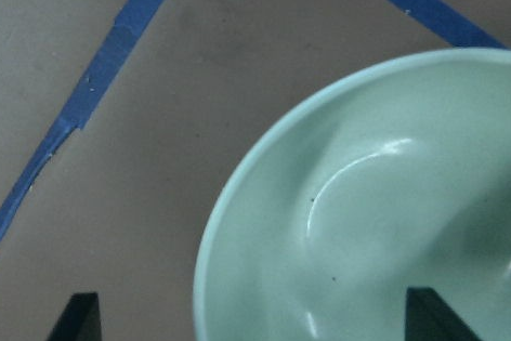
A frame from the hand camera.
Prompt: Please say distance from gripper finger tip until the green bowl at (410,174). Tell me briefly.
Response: The fingertips are 7.3 cm from the green bowl.

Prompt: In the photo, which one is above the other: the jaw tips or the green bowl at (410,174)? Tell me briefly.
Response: In the photo, the green bowl at (410,174) is above the jaw tips.

